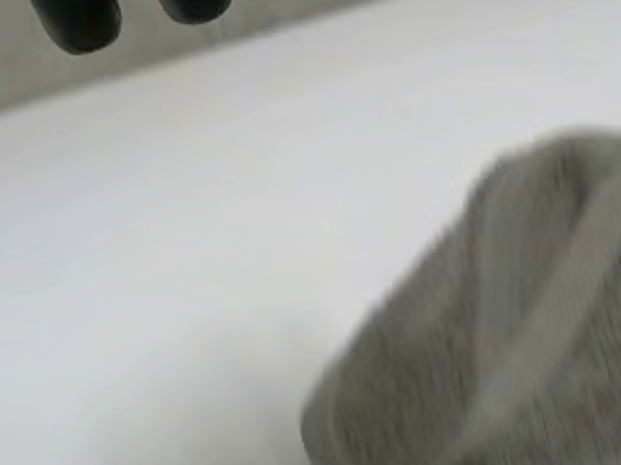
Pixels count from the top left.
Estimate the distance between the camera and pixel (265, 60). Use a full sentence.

The camera's distance to pixel (265, 60) comes out to 71.4 cm.

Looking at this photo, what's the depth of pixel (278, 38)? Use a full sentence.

From the lens, pixel (278, 38) is about 76.3 cm away.

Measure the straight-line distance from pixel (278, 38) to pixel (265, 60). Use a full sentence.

Between pixel (278, 38) and pixel (265, 60), the distance is 5.7 cm.

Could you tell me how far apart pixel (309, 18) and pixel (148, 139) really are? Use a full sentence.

The estimated distance from pixel (148, 139) to pixel (309, 18) is 24.4 cm.

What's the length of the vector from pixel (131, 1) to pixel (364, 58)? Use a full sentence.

Measured in 3D, the distance from pixel (131, 1) to pixel (364, 58) is 20.3 cm.

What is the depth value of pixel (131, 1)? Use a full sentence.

Judging by eye, pixel (131, 1) is 74.1 cm from the camera.

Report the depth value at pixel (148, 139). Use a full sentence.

The z-distance from the camera to pixel (148, 139) is 61.7 cm.

